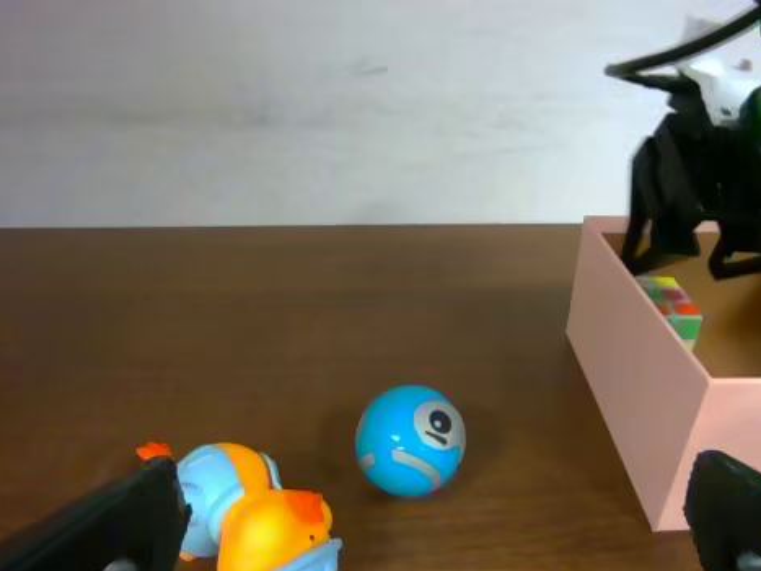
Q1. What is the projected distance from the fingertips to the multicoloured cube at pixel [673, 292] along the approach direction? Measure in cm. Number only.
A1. 25.8

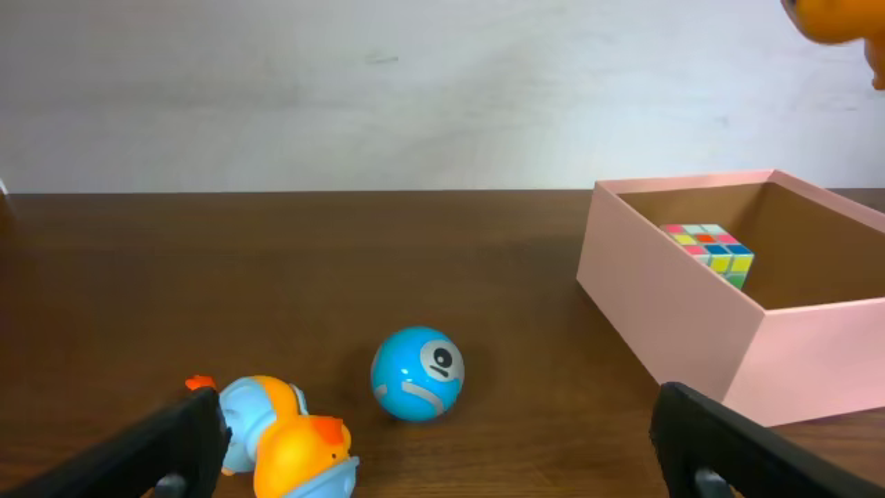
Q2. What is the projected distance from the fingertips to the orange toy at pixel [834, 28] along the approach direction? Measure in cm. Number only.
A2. 15.5

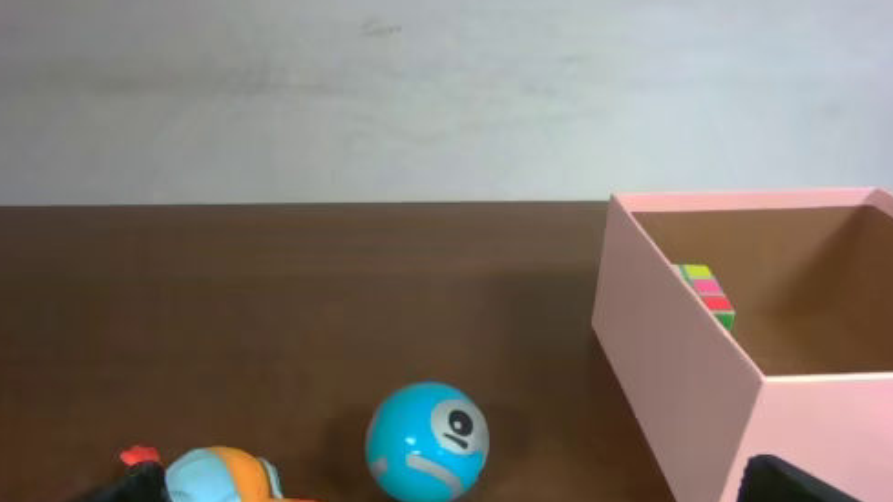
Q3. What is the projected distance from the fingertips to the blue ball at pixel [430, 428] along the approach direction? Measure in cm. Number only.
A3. 13.6

